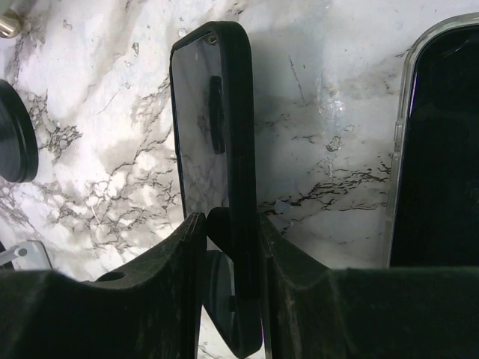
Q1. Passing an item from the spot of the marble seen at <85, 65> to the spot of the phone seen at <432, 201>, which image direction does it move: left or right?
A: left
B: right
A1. B: right

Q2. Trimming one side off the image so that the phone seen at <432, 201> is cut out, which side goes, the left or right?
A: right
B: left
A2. A: right

